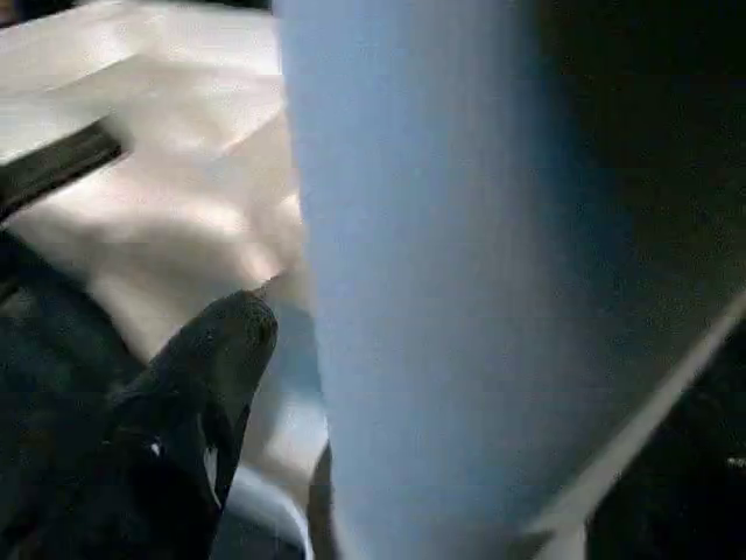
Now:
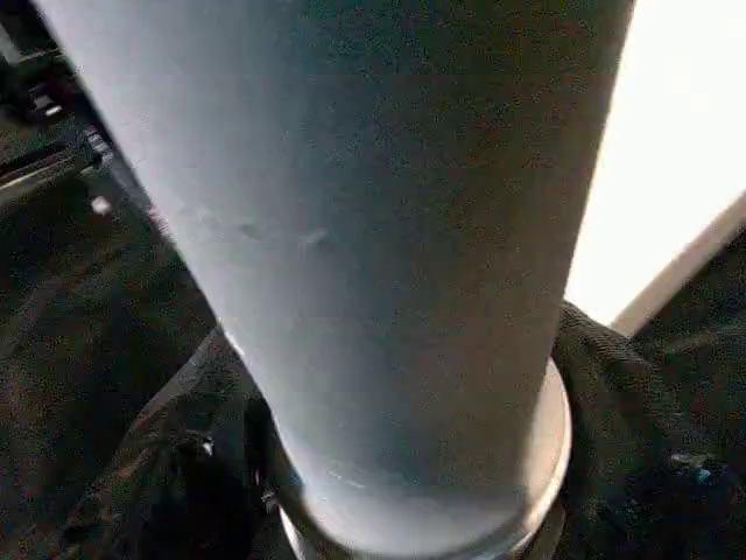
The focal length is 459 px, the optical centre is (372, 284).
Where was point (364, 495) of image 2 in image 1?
out of view
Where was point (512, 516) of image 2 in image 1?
out of view
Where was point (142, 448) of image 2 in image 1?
on the gripper
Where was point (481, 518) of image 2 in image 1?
out of view
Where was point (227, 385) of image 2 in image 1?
on the gripper
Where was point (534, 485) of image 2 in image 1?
out of view
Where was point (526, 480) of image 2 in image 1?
out of view
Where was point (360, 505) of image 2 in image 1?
out of view
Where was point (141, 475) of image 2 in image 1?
on the gripper
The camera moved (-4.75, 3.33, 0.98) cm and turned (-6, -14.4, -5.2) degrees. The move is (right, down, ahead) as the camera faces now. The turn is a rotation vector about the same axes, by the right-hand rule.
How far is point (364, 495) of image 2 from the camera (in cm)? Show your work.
Match in image 1: out of view, so can't triangulate
Depth ≈ 7.2 cm
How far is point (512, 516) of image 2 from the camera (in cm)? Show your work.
Match in image 1: out of view, so can't triangulate
Depth ≈ 7.4 cm
